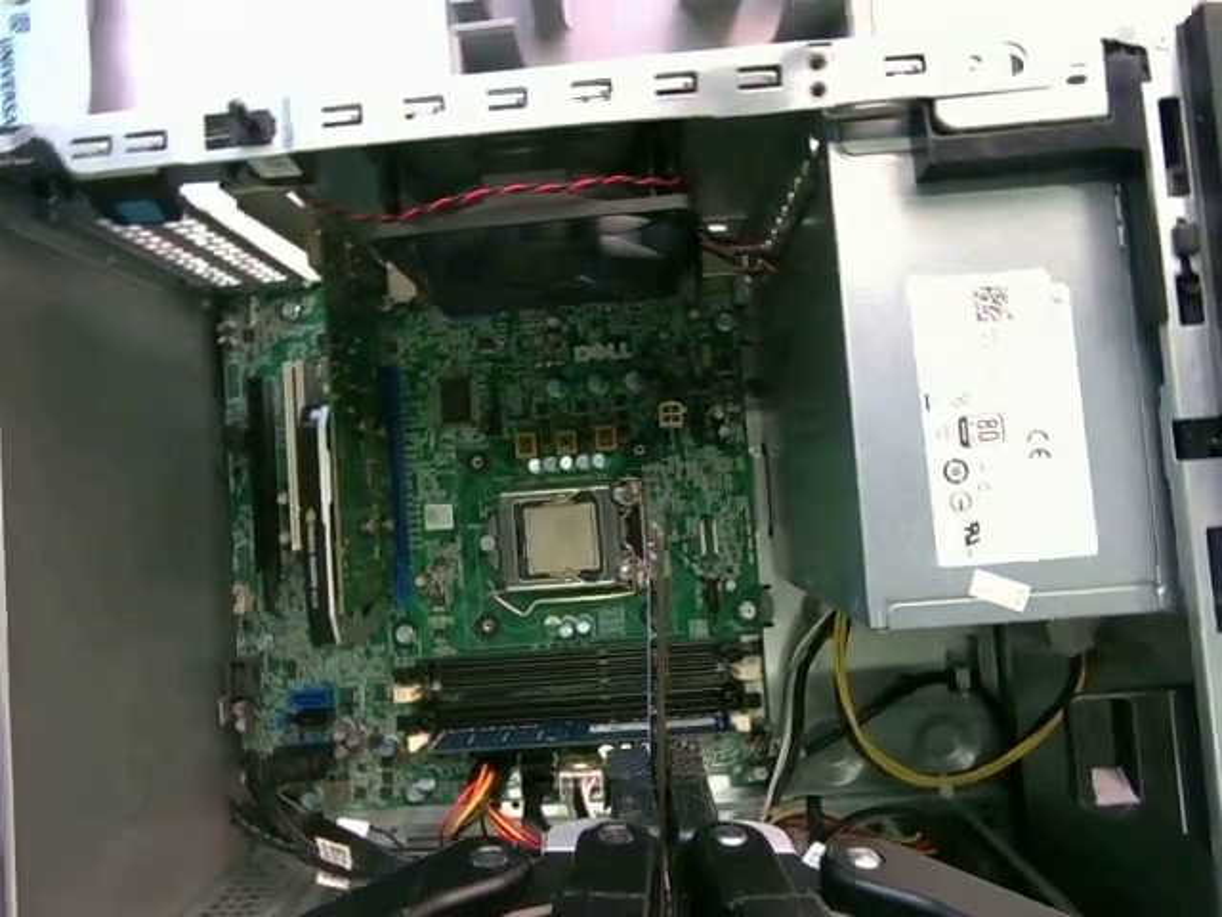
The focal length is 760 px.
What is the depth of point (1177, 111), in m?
0.195
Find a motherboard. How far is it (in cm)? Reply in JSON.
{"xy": [455, 486], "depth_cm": 35.0}
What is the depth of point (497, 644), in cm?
34.6
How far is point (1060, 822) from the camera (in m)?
0.291
